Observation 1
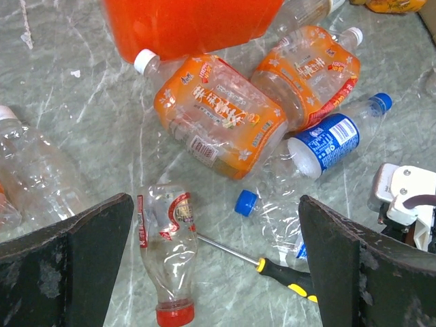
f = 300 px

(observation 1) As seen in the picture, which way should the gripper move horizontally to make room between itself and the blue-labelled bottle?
Left.
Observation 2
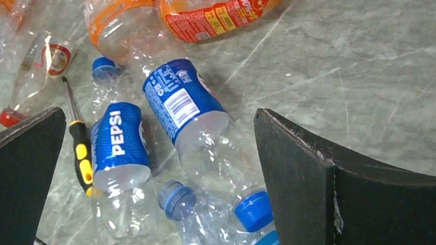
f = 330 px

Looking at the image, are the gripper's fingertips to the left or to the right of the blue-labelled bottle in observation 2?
Right.
